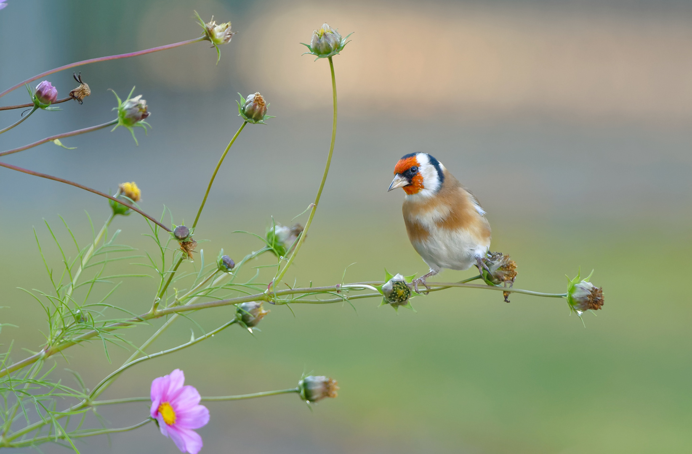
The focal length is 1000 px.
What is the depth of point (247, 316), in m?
0.52
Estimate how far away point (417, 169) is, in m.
0.75
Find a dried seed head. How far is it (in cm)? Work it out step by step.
Pixel: (584, 295)
Edges: (567, 279), (600, 308)
Apparent span = √((600 − 567)² + (308 − 279)²) = 44 px
Physical span ≈ 2.4 cm
Distance from the camera = focal length × physical span / apparent span = 1000 × 2.4 / 44 = 54.5 cm
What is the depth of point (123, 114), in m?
0.49
